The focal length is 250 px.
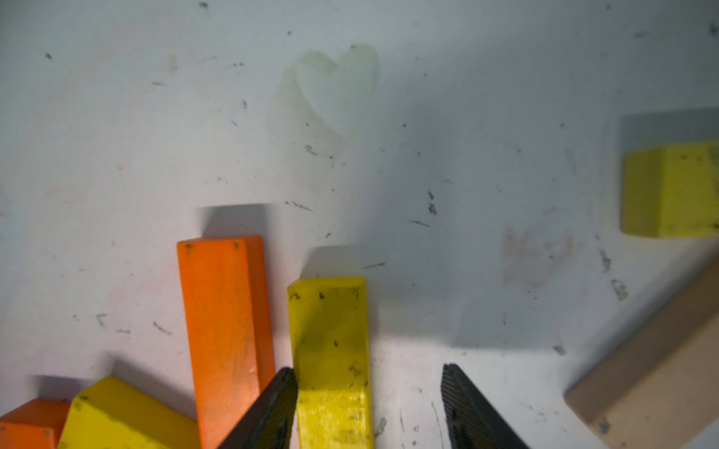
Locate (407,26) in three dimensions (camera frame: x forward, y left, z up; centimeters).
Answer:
(9.8, -1.7, 7.4)

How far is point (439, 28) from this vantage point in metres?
0.097

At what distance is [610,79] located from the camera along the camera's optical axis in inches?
3.69

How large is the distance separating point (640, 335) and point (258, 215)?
160 mm

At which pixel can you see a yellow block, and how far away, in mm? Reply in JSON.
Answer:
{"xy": [330, 330], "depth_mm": 92}

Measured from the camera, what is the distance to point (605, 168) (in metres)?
0.097

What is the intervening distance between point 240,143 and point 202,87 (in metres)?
0.027

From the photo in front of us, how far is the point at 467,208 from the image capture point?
10.1 centimetres

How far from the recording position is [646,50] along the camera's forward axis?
0.092m

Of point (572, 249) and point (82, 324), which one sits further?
point (82, 324)

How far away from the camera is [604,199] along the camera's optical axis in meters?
0.098

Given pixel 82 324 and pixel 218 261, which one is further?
pixel 82 324

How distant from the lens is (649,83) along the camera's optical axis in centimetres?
9.3

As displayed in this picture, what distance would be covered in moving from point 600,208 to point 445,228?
0.059m

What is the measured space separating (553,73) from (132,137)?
0.570 ft

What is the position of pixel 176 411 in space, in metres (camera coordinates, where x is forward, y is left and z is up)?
(0.122, 0.090, -0.080)

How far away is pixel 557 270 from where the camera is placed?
0.101m
